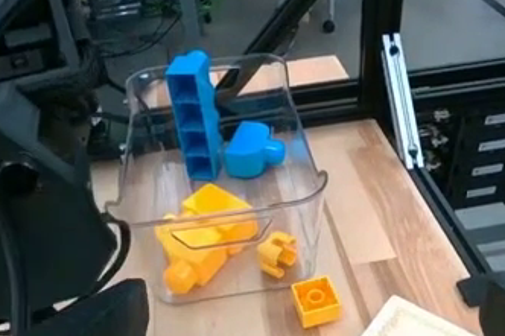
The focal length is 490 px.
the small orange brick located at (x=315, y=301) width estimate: 3.6 centimetres
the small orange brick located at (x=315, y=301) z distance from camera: 39.6 centimetres
